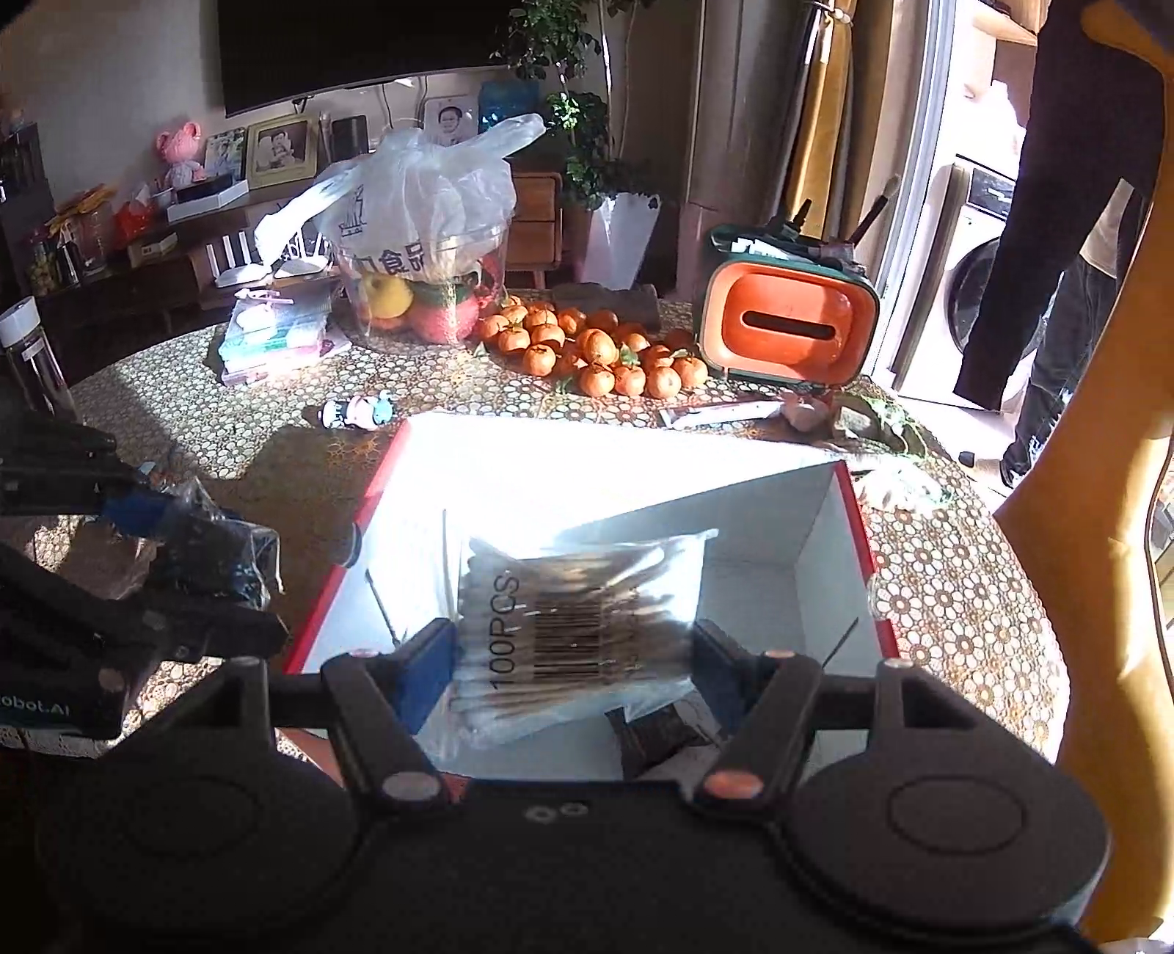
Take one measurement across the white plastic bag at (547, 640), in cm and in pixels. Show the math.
Actual span ≈ 6.0 cm
Edges: (458, 644), (691, 635)
Span in the image = √((691 - 458)² + (644 - 635)²) = 233 px
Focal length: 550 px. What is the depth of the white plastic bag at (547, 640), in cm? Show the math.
Distance = focal length · actual span / span in the image = 550 · 6.0 / 233 = 14.2 cm
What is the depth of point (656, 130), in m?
1.46
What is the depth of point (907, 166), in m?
1.04
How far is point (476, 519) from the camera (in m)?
0.39
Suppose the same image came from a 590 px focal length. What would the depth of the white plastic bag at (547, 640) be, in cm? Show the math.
Distance = focal length · actual span / span in the image = 590 · 6.0 / 233 = 15.2 cm
